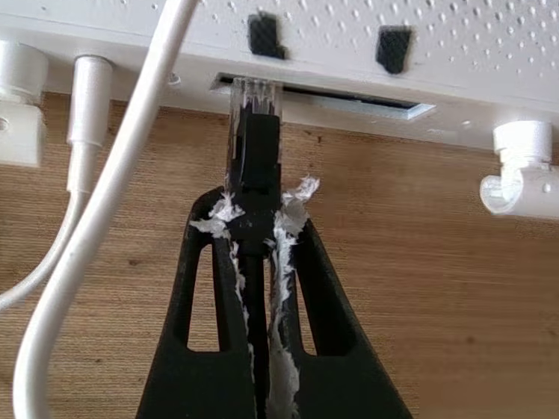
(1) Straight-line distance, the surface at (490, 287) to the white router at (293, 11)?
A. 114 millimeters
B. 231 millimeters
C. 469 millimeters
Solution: A. 114 millimeters
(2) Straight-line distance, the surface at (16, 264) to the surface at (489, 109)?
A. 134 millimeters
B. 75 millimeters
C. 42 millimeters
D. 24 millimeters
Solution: A. 134 millimeters
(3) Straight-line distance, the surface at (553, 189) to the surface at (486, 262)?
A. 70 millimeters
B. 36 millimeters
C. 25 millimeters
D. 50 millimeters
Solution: B. 36 millimeters
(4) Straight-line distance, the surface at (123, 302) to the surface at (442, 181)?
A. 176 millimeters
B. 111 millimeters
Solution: B. 111 millimeters
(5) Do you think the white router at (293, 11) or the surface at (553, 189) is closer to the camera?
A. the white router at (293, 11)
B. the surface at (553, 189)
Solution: A. the white router at (293, 11)
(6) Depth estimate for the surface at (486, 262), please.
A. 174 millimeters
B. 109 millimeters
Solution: A. 174 millimeters
